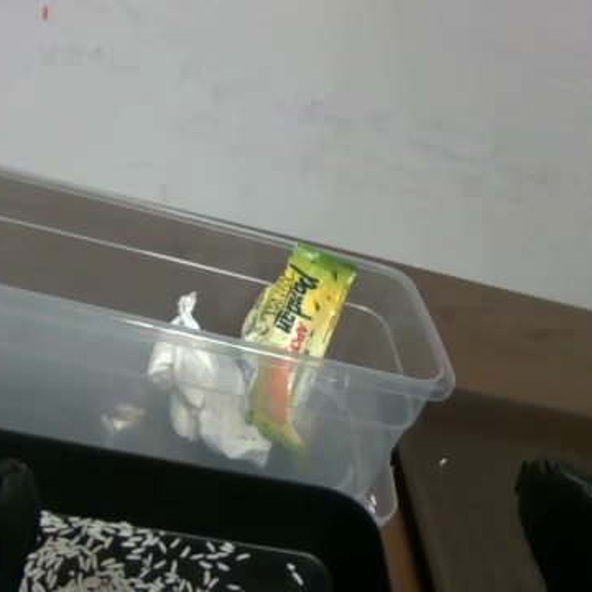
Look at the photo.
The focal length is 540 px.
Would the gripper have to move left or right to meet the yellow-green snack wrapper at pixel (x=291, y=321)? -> right
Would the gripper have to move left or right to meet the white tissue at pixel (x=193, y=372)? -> left
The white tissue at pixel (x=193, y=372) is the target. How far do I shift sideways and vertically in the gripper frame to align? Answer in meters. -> 0.04m left, then 0.07m down
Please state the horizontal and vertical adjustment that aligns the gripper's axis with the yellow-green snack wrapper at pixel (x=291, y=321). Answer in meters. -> 0.01m right, then 0.09m down
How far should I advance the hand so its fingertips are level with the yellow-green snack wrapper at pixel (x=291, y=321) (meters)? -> approximately 0.23m
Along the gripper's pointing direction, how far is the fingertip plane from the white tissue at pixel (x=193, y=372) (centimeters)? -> approximately 14cm
